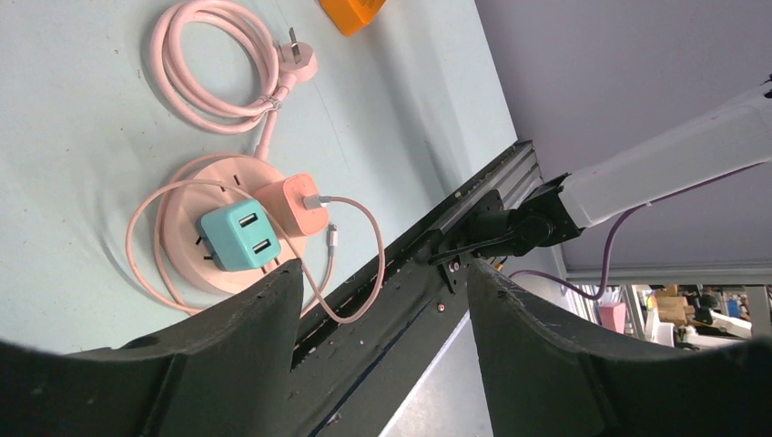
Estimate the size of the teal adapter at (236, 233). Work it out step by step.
Actual span ≈ 4.1 cm
Edges: (224, 207), (254, 268)
Apparent span = √((254 − 224)² + (268 − 207)²) = 68 px
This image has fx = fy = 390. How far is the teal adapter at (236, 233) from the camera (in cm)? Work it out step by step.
Depth = focal length × actual span / apparent span = 390 × 4.1 / 68 = 23.5 cm
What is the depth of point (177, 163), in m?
0.281
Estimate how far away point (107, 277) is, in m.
0.242
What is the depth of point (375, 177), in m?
0.432
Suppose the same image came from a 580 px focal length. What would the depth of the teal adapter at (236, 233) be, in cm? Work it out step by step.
Depth = focal length × actual span / apparent span = 580 × 4.1 / 68 = 35.0 cm
